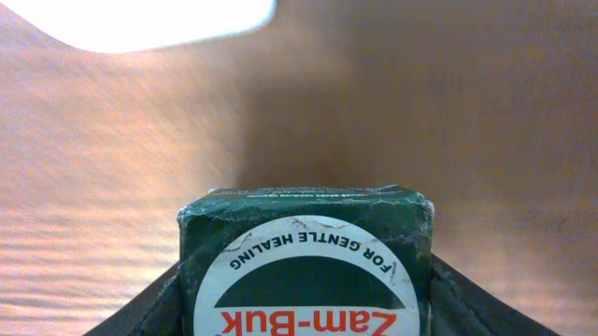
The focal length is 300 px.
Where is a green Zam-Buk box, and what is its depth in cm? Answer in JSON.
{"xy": [306, 257], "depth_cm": 6.9}
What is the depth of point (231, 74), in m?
0.123
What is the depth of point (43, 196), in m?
0.127
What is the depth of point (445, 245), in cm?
11.9
